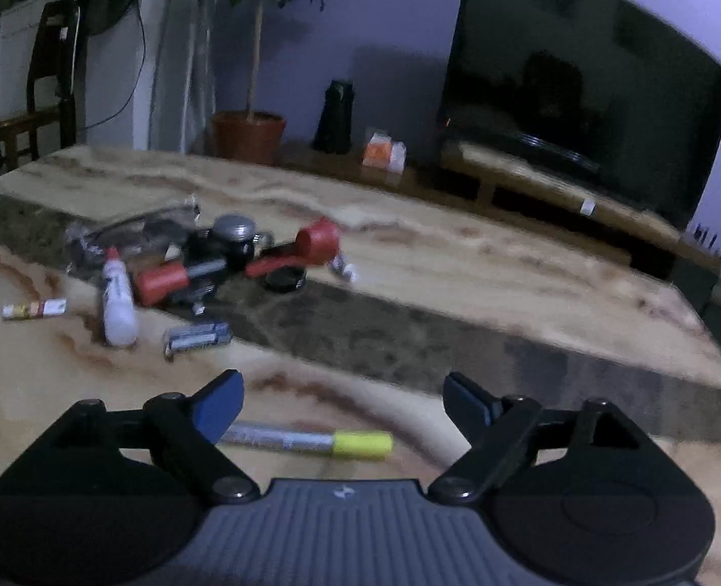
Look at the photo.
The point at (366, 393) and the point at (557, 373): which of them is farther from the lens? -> The point at (557, 373) is farther.
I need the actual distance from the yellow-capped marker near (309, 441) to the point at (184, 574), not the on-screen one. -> That's roughly 165 mm.
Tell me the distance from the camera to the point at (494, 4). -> 826 mm, roughly.
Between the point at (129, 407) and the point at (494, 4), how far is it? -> 1241 mm or so.
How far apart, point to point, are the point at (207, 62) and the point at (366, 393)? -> approx 1315 mm
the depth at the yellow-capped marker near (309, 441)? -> 194 mm or so.
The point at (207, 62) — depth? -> Around 1070 mm.
